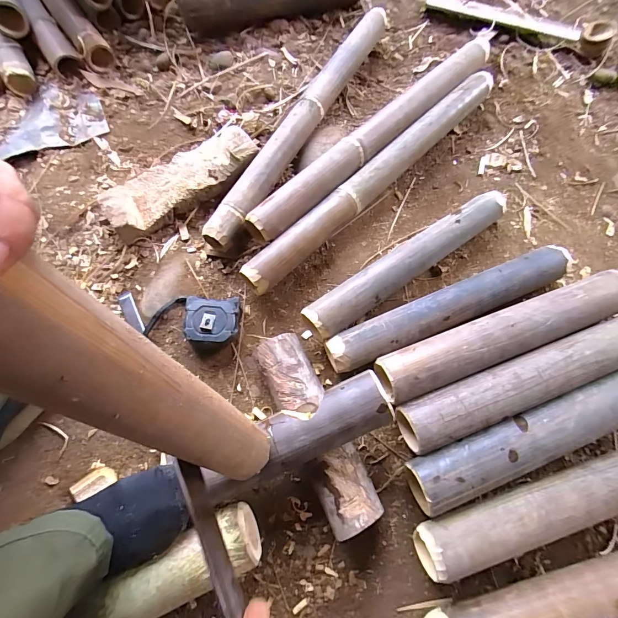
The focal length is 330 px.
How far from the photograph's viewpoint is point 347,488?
42.1cm

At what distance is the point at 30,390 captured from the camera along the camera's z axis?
0.153 m

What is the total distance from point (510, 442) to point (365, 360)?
0.688 feet

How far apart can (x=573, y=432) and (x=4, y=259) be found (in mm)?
576

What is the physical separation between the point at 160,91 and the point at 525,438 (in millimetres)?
917

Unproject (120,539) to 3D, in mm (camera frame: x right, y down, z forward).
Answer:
(-206, 252, 364)

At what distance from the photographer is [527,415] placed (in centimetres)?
45.1

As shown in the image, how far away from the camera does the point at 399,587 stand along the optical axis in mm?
432

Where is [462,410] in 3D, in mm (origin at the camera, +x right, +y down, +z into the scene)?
(201, 134, 436)

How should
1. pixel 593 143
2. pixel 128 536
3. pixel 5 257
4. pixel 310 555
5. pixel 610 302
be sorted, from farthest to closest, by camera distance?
1. pixel 593 143
2. pixel 610 302
3. pixel 310 555
4. pixel 128 536
5. pixel 5 257

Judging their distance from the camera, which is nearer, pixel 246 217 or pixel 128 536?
pixel 128 536

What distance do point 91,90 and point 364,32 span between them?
1.999ft

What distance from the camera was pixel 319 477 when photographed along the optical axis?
42.9cm

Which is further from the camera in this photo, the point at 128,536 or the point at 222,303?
the point at 222,303

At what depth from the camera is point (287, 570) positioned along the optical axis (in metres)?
0.443

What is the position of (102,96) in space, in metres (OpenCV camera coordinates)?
(-0.437, -0.450, 0.705)

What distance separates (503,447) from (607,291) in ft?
0.967

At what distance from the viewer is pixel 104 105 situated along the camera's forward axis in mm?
707

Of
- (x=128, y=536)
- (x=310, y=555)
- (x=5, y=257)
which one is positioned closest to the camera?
(x=5, y=257)

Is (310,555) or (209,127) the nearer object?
(310,555)

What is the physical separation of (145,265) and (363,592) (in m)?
0.596

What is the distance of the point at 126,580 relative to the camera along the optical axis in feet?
1.247

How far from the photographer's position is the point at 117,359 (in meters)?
0.175
